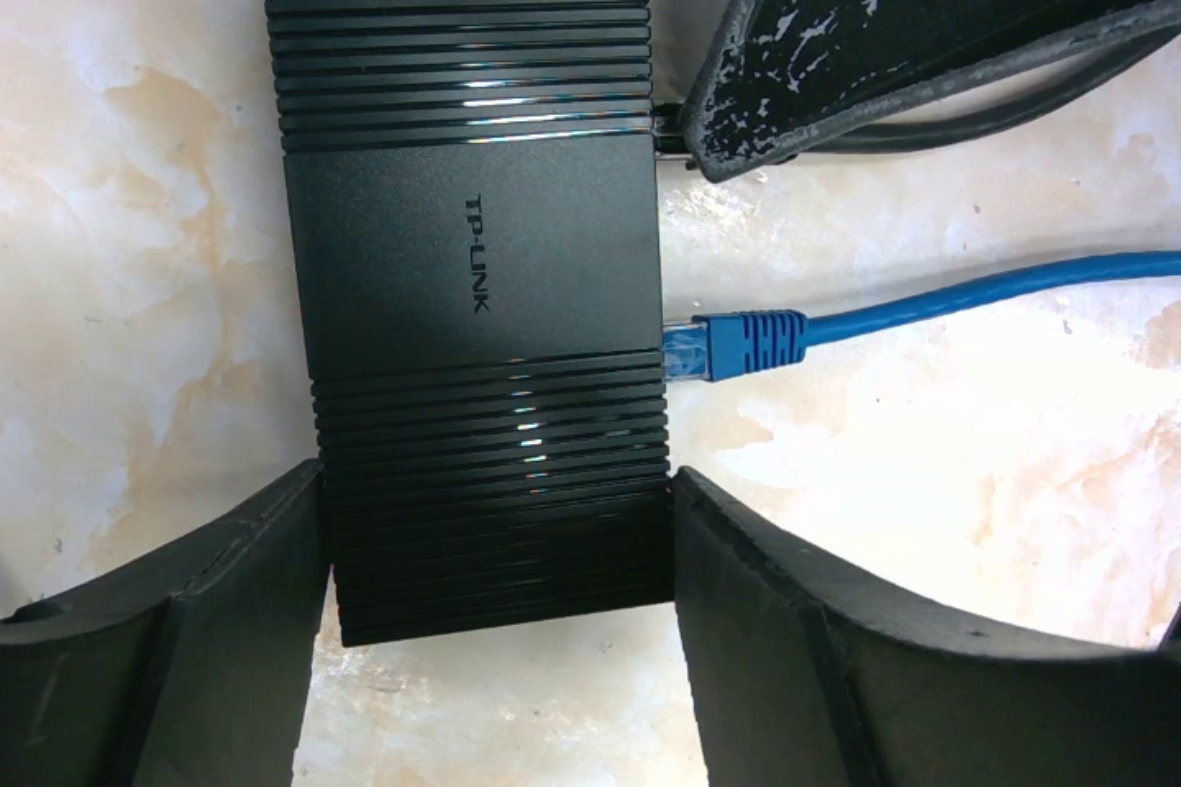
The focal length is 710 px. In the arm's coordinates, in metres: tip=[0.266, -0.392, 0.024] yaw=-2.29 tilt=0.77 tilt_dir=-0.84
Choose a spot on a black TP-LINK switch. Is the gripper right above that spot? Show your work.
Black TP-LINK switch: at (479, 277)
Spot straight below the gripper: (497, 485)
Gap right in the picture ~ -0.005 m
Gap up in the picture ~ 0.042 m
Picture right, in the arm's axes = (cos(yaw), sin(yaw)) = (cos(-2.29), sin(-2.29)) = (-0.659, -0.752)
Picture up, in the arm's axes = (-sin(yaw), cos(yaw)) = (0.752, -0.659)
Move = gap right * picture right + gap up * picture up = -0.005 * (-0.659, -0.752) + 0.042 * (0.752, -0.659) = (0.035, -0.024) m
New position = tip + move = (0.266, -0.392) + (0.035, -0.024) = (0.301, -0.416) m
Distance to move = sqrt(0.035**2 + (-0.024)**2) = 0.042 m
Lined up (within 0.02 m)? 0.042 >= 0.02, so no
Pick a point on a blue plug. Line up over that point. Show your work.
Blue plug: at (727, 346)
Spot straight below the gripper: (497, 485)
Gap right in the picture ~ 0.046 m
Gap up in the picture ~ 0.030 m
Picture right, in the arm's axes = (cos(yaw), sin(yaw)) = (cos(-2.29), sin(-2.29)) = (-0.659, -0.752)
Picture up, in the arm's axes = (-sin(yaw), cos(yaw)) = (0.752, -0.659)
Move = gap right * picture right + gap up * picture up = 0.046 * (-0.659, -0.752) + 0.030 * (0.752, -0.659) = (-0.008, -0.054) m
New position = tip + move = (0.266, -0.392) + (-0.008, -0.054) = (0.258, -0.446) m
Distance to move = sqrt((-0.008)**2 + (-0.054)**2) = 0.055 m
Lined up already (within 0.02 m)? 0.055 >= 0.02, so no
